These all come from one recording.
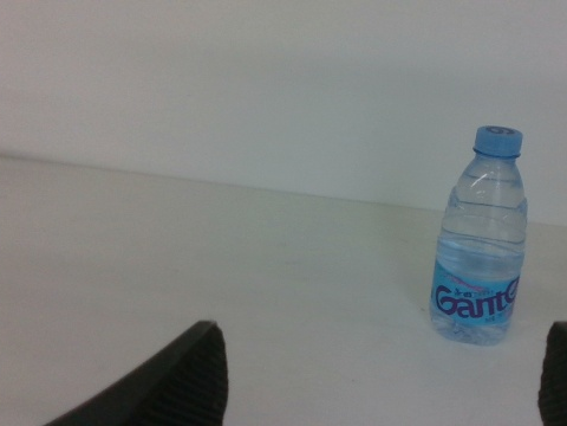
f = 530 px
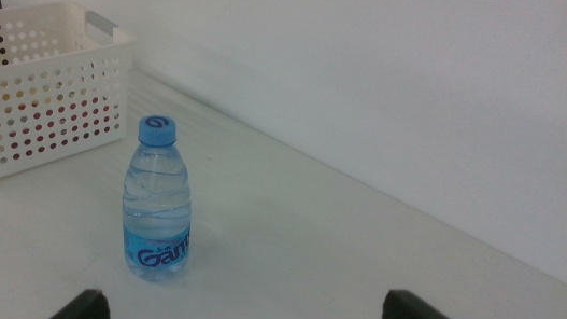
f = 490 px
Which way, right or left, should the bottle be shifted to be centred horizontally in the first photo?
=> left
